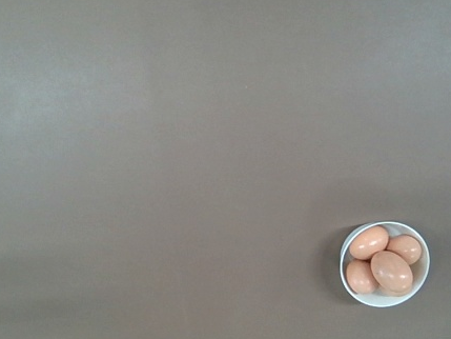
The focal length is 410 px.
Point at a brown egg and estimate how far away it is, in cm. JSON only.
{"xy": [371, 241], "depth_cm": 53.5}
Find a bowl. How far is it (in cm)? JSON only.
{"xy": [375, 299], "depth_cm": 54.3}
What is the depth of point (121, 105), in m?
0.542
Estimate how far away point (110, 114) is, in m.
0.545
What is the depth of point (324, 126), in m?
0.544
